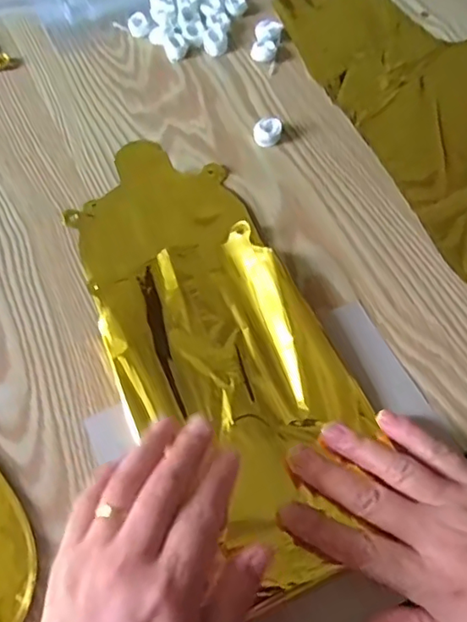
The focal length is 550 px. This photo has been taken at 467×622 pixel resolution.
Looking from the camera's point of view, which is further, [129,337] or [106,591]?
[129,337]

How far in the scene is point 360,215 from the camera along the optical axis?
0.405 metres

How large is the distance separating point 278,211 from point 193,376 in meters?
0.142

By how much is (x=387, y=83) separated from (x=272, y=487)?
1.136ft

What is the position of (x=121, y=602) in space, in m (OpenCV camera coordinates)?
(-0.045, 0.118, 0.220)

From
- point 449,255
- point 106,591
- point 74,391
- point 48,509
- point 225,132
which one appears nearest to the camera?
point 106,591

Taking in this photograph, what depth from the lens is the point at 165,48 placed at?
0.476m

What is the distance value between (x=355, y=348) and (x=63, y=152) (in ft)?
0.871

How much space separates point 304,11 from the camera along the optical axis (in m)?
0.506

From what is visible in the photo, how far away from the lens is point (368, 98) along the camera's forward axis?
0.465m

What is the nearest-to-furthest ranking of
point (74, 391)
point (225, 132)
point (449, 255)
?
point (74, 391), point (449, 255), point (225, 132)

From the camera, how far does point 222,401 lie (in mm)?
330

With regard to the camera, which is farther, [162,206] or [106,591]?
[162,206]

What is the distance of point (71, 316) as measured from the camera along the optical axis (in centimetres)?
36.1

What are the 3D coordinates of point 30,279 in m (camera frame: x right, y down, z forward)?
(-0.139, -0.021, 0.375)

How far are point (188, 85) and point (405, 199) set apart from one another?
0.656 feet

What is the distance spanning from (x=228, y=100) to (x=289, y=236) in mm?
141

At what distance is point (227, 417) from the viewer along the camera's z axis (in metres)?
0.325

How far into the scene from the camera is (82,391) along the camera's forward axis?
33.8 centimetres

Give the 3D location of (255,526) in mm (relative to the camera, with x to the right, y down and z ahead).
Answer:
(12, 119, 302)

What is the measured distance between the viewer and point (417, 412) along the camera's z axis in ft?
1.095

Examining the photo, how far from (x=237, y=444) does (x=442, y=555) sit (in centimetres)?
11.8

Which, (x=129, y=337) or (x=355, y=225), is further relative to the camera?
(x=355, y=225)
